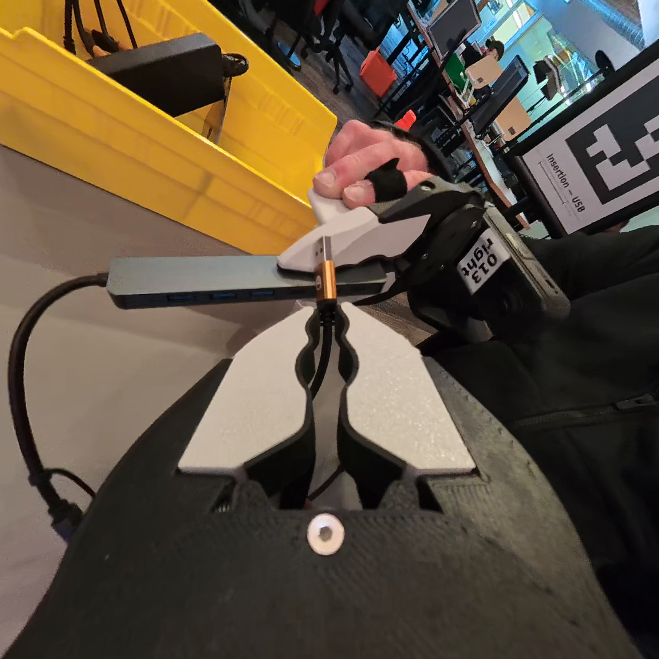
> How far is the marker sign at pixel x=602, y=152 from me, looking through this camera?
The camera is 56.4 cm from the marker sign at pixel x=602, y=152.
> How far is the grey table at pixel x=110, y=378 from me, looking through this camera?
The camera is 20.4 cm from the grey table at pixel x=110, y=378.
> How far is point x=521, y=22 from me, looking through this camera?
The camera is 482.9 cm from point x=521, y=22.
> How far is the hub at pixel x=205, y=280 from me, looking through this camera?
The camera is 13.9 cm from the hub at pixel x=205, y=280.
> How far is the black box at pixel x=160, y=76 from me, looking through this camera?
The camera is 24.7 cm from the black box at pixel x=160, y=76.
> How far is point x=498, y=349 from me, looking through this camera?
The camera is 39.7 cm from point x=498, y=349.
